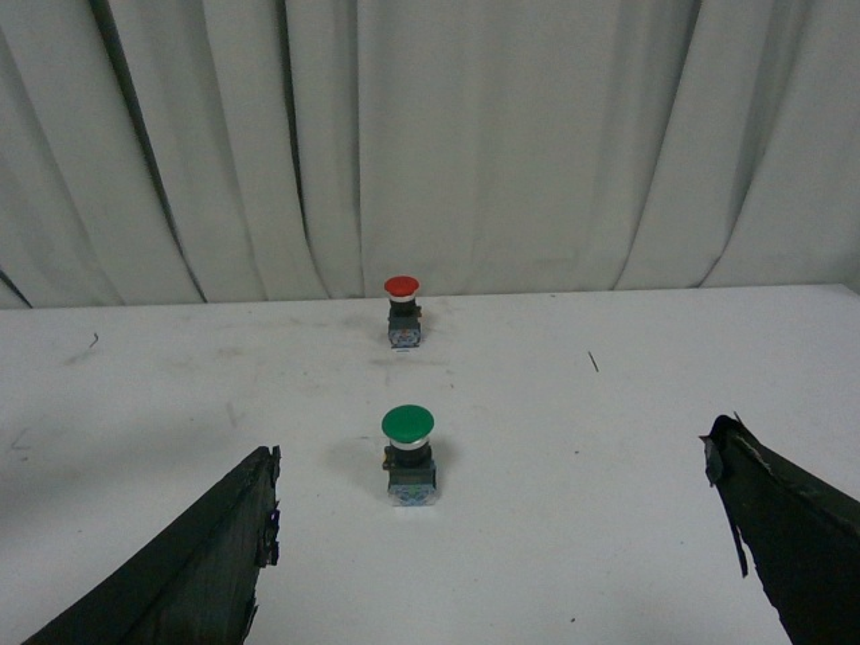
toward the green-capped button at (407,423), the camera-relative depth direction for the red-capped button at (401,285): closer
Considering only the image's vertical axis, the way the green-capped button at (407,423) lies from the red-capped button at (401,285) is down.
